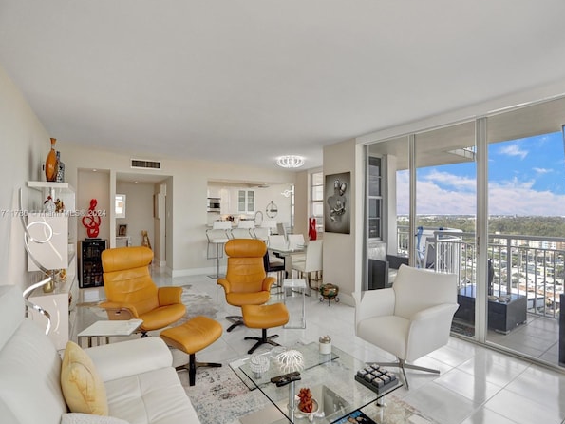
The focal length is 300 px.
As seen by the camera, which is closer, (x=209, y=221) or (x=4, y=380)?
(x=4, y=380)

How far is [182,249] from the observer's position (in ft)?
22.4

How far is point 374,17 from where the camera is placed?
5.85 ft

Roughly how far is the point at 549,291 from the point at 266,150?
447 centimetres

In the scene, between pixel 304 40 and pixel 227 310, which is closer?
pixel 304 40

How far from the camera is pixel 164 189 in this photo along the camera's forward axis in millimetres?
7474

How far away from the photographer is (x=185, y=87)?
283 centimetres

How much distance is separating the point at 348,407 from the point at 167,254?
6.25 meters

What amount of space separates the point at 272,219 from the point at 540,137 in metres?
7.54

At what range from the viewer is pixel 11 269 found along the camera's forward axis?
8.68ft

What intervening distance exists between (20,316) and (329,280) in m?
4.36

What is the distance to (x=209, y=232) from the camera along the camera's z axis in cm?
713

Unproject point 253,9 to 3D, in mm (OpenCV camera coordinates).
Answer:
(-167, -1158, 1724)

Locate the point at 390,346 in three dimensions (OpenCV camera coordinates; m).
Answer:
(0.93, 1.15, 2.53)

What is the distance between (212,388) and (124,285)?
152 centimetres

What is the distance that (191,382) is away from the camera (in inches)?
100

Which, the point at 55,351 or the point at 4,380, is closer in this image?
the point at 4,380

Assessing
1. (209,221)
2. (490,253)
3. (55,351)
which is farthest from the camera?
(209,221)

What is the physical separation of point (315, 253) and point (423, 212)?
81.5 inches

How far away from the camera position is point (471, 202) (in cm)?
345

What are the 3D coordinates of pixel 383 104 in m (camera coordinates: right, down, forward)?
(1.09, -1.16, 3.23)

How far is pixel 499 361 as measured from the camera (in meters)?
2.95

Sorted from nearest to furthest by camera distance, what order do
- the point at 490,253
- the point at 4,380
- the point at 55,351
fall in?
the point at 4,380 → the point at 55,351 → the point at 490,253
